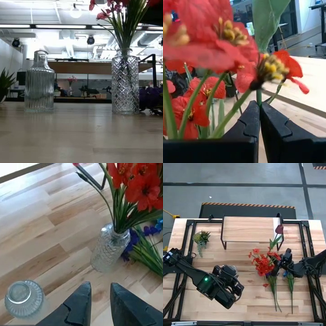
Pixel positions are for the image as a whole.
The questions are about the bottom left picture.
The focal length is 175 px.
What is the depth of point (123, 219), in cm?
24.2
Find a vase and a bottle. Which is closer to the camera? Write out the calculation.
Vase: pixel (110, 248), depth ≈ 29.2 cm
Bottle: pixel (23, 299), depth ≈ 24.9 cm
Compare the depths: 24.9 < 29.2
Closer to the camera: bottle
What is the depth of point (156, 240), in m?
0.446
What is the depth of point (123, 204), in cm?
22.4
